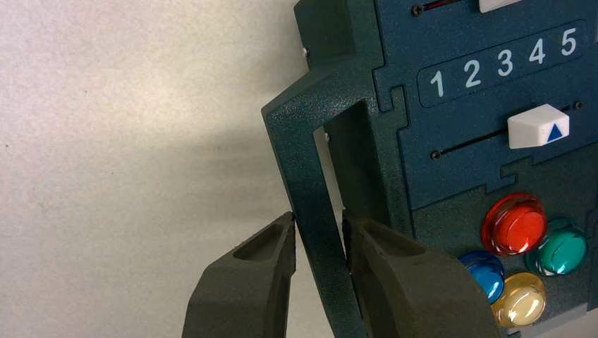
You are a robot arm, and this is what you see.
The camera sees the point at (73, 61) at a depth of 16.4 centimetres.
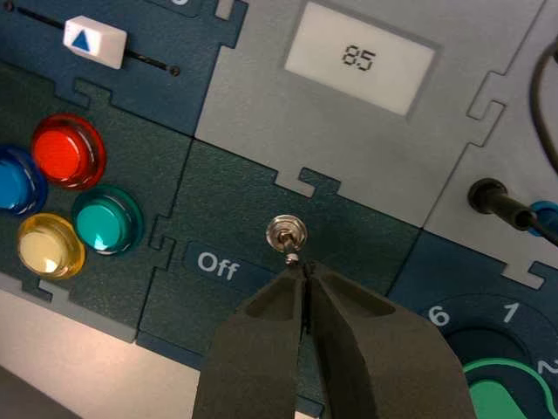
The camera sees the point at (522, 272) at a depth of 14.7 centimetres.
